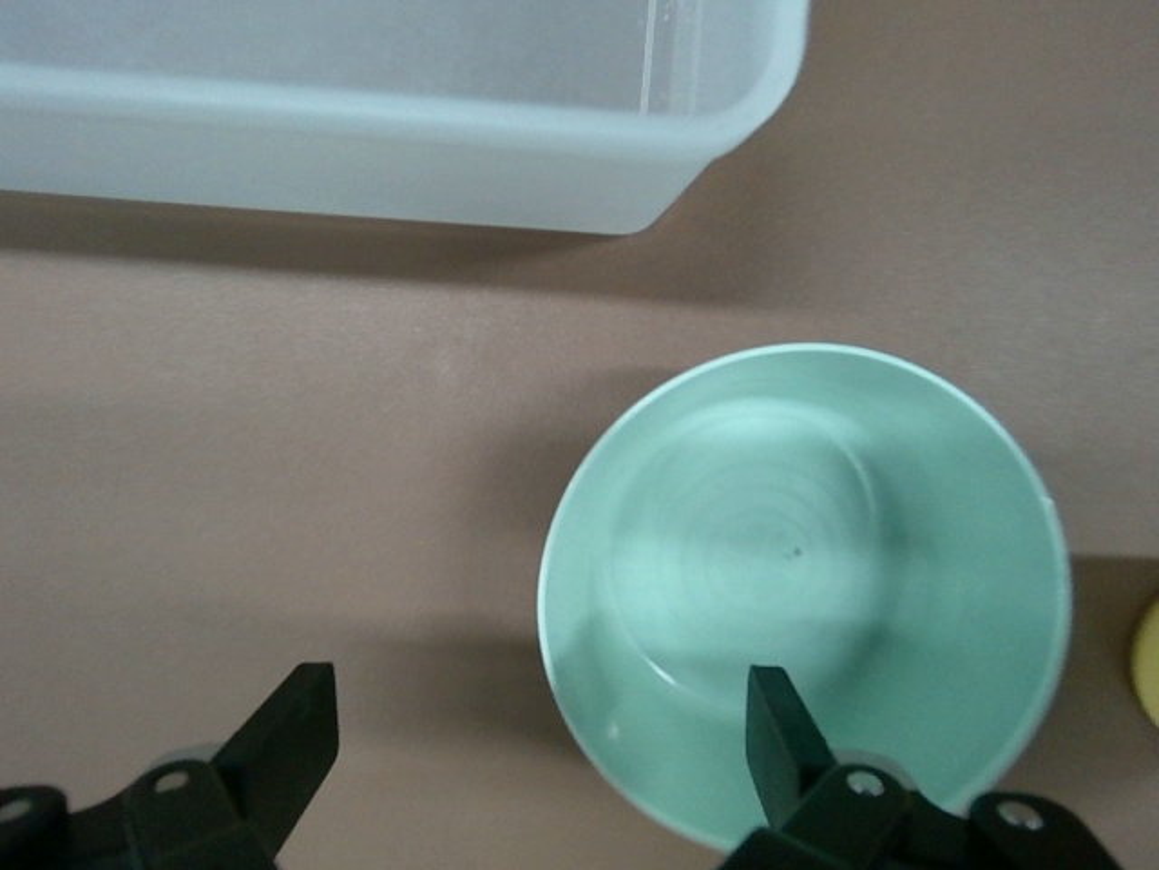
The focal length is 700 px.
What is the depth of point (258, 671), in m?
0.205
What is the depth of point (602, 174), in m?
0.127
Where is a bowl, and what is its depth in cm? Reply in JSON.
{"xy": [815, 544], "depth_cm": 20.1}
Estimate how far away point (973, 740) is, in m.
0.168
